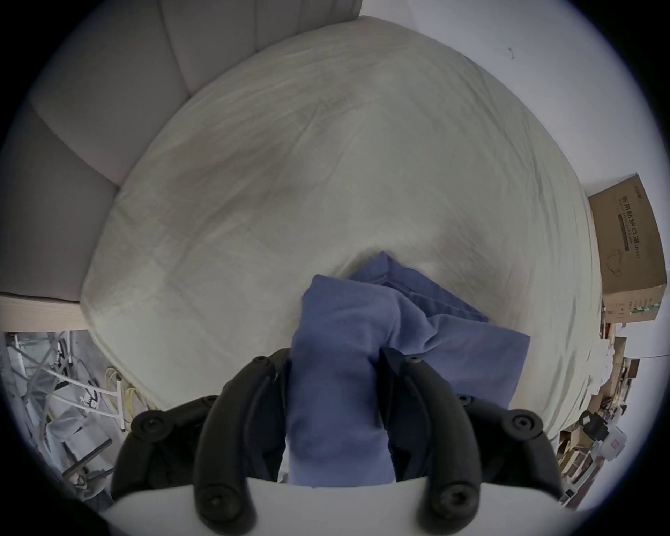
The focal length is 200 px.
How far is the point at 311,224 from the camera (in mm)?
159

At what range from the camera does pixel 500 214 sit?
7.61 inches

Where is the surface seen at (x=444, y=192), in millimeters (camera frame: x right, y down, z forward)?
(117, -83, 182)

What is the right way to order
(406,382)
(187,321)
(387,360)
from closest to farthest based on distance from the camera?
(406,382) → (387,360) → (187,321)

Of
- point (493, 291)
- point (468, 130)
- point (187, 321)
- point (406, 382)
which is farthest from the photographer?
point (468, 130)

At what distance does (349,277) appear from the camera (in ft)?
0.51

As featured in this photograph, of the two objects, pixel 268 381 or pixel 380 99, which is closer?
pixel 268 381

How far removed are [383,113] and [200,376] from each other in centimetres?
34.2

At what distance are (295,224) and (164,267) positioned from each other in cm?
13.2

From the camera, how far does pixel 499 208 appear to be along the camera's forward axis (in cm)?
19.5

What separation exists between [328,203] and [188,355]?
18.3cm

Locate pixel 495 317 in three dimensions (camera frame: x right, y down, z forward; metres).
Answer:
(0.179, 0.054, 0.171)

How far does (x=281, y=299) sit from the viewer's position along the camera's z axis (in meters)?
0.15

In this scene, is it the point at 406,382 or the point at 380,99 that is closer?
the point at 406,382

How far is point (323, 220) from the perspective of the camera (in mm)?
161

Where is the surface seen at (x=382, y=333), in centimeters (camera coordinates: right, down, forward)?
(2.8, 3.9, 11.4)

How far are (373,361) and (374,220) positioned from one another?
114mm

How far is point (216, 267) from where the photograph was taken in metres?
0.15

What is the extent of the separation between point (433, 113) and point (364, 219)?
0.22 meters

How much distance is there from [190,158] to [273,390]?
227mm

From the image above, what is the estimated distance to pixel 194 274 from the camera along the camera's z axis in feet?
0.47

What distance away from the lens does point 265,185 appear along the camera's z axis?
0.522 feet
